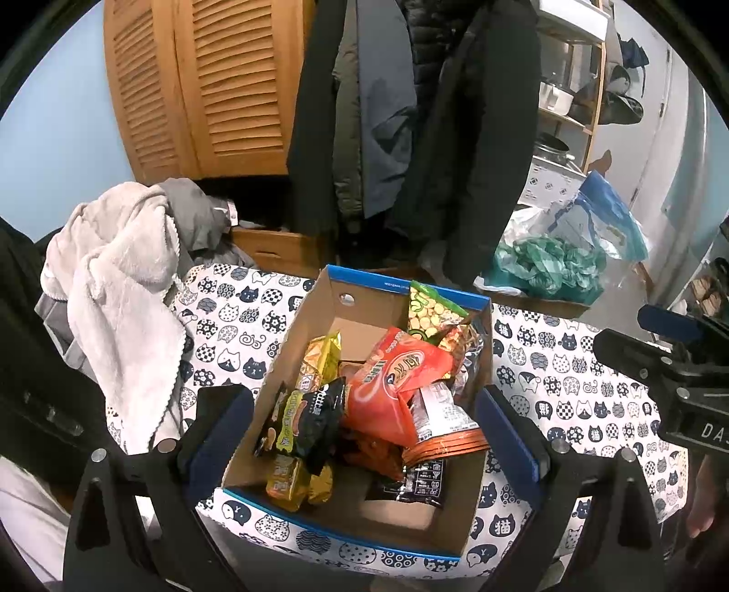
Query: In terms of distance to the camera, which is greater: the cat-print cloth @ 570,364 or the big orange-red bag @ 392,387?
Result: cat-print cloth
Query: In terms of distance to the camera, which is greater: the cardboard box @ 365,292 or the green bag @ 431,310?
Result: cardboard box
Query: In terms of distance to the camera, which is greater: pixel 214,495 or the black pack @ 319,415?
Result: pixel 214,495
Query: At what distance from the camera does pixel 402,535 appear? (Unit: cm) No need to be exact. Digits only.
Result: 25
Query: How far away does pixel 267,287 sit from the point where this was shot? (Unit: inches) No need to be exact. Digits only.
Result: 19
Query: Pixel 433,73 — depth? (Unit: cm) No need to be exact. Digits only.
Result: 44
